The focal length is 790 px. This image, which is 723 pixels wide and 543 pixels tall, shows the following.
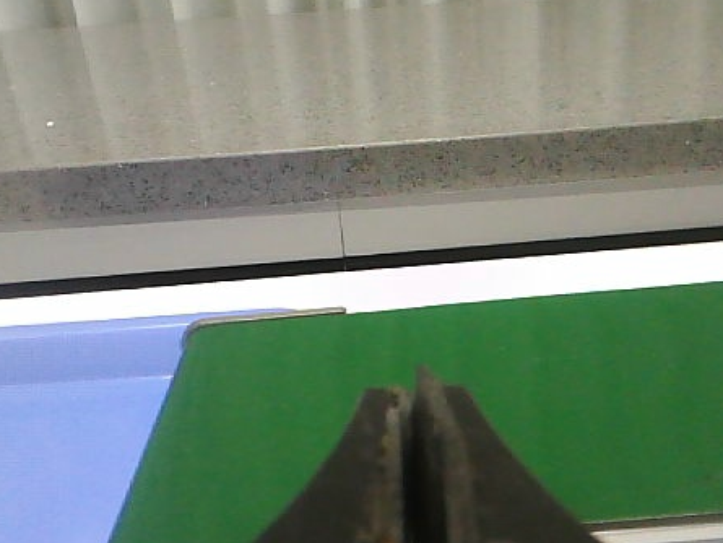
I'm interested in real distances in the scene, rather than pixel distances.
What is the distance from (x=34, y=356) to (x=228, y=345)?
0.165 meters

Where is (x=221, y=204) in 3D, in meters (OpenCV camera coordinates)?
(-0.098, -0.048, 0.567)

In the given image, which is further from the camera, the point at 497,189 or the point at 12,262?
the point at 12,262

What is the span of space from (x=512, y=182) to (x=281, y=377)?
27.2 cm

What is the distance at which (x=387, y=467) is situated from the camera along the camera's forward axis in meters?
0.091

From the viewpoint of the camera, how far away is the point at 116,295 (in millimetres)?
589

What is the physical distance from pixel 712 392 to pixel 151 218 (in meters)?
0.398

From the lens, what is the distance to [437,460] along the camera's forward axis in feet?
0.318

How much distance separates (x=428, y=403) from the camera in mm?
109

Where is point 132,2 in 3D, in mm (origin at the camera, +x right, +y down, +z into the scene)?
(-290, -342, 1032)

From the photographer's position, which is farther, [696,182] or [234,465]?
[696,182]

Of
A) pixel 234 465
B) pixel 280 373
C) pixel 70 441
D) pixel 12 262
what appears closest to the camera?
pixel 234 465

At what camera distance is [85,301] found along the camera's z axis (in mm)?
582

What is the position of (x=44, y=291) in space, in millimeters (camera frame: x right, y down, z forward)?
(-233, 15, 607)

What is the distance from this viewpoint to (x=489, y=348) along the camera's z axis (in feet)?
1.157

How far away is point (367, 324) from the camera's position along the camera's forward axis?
0.382m

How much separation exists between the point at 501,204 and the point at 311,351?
0.254 meters

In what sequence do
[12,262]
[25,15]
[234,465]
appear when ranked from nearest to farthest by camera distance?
1. [234,465]
2. [12,262]
3. [25,15]

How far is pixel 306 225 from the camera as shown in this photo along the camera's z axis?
58.1 cm

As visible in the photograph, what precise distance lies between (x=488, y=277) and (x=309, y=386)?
23.6 centimetres

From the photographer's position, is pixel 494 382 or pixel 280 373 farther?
pixel 280 373

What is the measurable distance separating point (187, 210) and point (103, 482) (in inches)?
8.76

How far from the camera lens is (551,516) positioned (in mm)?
79
